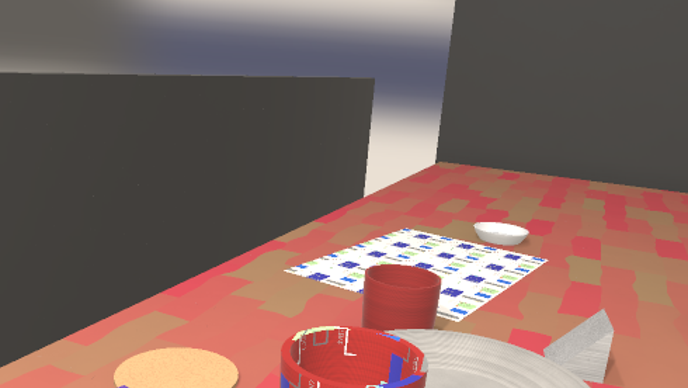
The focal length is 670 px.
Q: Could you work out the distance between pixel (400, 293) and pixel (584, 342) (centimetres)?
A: ~15.2 centimeters
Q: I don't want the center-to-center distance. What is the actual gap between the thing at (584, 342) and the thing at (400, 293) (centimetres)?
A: ~9.6 centimeters
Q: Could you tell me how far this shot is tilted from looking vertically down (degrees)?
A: ~79°
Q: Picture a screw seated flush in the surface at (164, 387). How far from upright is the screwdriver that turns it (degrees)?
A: ~0°
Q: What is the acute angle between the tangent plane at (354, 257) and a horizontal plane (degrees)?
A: ~0°
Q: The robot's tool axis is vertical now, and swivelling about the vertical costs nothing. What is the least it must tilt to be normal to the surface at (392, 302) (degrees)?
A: ~89°
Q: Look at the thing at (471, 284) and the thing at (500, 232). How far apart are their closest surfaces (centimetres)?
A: ~1.9 centimeters
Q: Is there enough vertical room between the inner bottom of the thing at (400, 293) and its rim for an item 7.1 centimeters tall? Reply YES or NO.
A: NO
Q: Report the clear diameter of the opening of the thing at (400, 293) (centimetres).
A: ~6.3 centimeters
